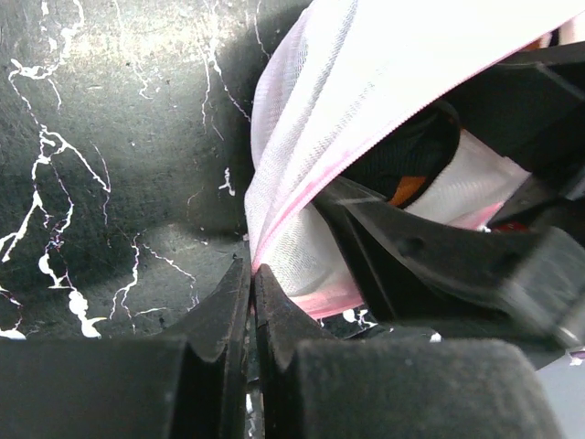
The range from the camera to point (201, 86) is 0.201 m.
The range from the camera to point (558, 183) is 0.153 m.
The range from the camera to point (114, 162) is 0.188 m.
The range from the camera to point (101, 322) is 0.201 m.
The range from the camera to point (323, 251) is 0.189 m.
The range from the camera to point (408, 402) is 0.031 m.
